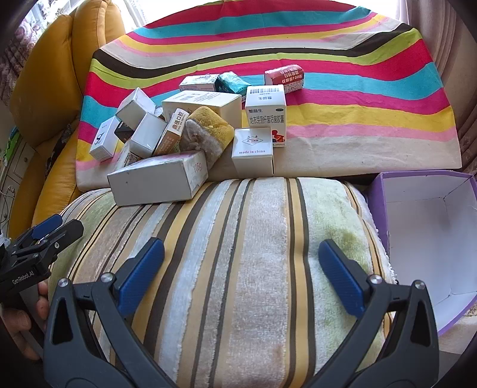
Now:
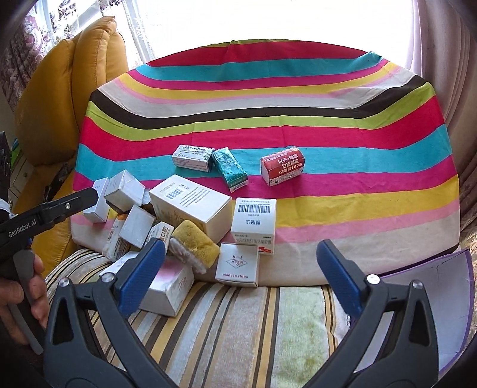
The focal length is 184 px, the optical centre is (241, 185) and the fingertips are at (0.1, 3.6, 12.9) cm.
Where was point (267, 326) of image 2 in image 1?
[294, 198]
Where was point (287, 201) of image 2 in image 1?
[292, 107]
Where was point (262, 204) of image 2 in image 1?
[272, 87]
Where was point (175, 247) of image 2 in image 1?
[191, 130]
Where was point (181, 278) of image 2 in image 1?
[196, 161]
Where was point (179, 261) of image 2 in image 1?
[193, 150]
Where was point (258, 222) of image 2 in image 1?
[269, 97]
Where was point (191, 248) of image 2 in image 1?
[207, 126]
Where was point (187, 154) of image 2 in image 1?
[194, 81]
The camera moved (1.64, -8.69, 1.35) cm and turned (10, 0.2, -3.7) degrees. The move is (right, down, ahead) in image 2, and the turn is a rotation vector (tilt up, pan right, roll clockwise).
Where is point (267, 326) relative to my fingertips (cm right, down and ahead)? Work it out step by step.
In image 1: (294, 198)
Lens distortion: too large to triangulate
Depth ≈ 12.1 cm
Right of the camera ≈ 2.2 cm
Down from the camera ≈ 12.0 cm
Offset = (right, down, depth) − fingertips = (2.2, 12.0, 12.1) − (0.1, 3.6, 12.9) = (2.1, 8.4, -0.8) cm
Would the fingertips close on that exact spot? no
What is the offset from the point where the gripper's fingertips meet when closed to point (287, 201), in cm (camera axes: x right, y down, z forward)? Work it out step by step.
In image 1: (292, 107)
Lens distortion: too large to triangulate
Depth ≈ 25.2 cm
Right of the camera ≈ 6.5 cm
Down from the camera ≈ 2.1 cm
Offset = (right, down, depth) − fingertips = (6.5, 2.1, 25.2) − (0.1, 3.6, 12.9) = (6.4, -1.5, 12.3) cm
Would the fingertips close on that exact spot? no
